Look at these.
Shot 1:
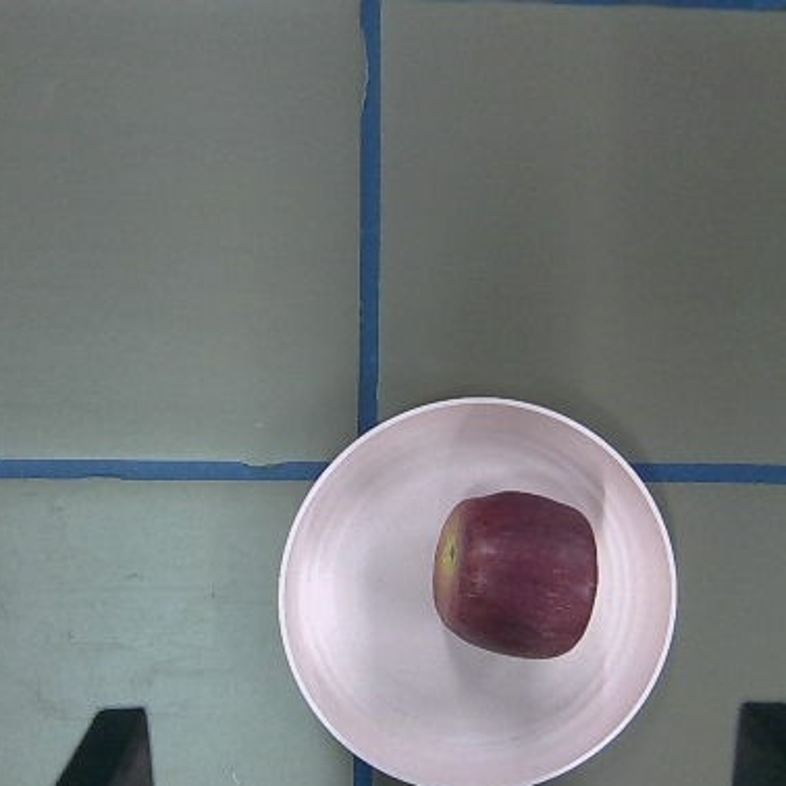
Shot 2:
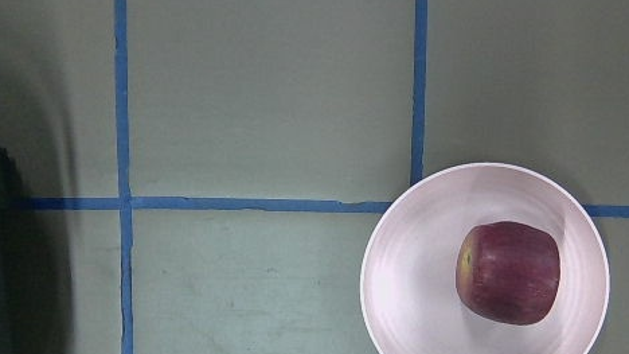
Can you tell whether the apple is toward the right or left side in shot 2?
right
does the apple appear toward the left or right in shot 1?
right
